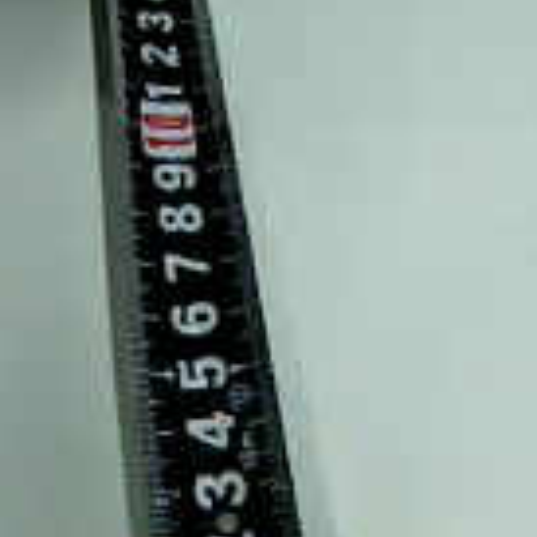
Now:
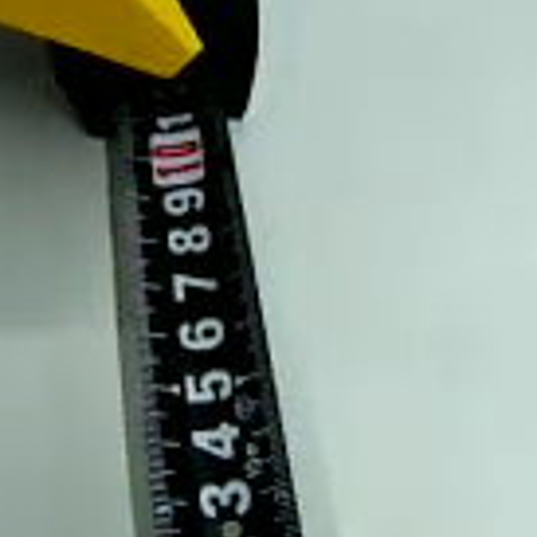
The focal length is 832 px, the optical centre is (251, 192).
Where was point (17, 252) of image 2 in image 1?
[17, 54]
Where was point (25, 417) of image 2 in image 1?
[22, 189]
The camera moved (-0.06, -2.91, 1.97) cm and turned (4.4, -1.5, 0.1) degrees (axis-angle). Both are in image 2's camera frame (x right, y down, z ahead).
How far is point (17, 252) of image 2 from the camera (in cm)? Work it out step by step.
In image 1: (17, 54)
Lens distortion: too large to triangulate
Depth ~ 16.3 cm
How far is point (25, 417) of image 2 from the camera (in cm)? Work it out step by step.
In image 1: (22, 189)
Lens distortion: too large to triangulate
Depth ~ 14.4 cm
